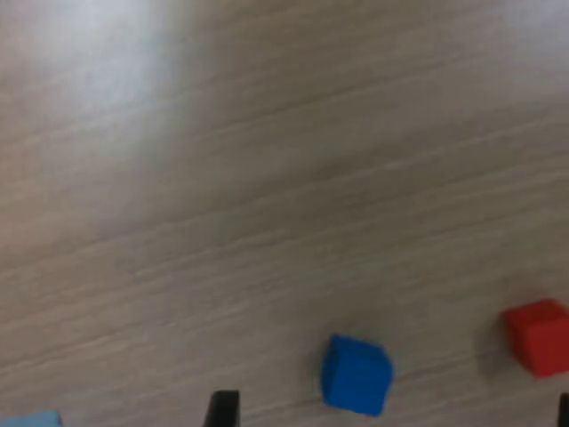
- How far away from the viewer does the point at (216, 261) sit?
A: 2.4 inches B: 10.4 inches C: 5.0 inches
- B
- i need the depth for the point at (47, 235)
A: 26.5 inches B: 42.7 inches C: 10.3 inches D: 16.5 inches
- C
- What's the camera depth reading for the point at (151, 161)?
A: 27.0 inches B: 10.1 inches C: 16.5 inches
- B
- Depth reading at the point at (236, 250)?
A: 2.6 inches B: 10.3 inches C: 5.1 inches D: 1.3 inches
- B
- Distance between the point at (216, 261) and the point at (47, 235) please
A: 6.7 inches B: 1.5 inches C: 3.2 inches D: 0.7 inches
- C
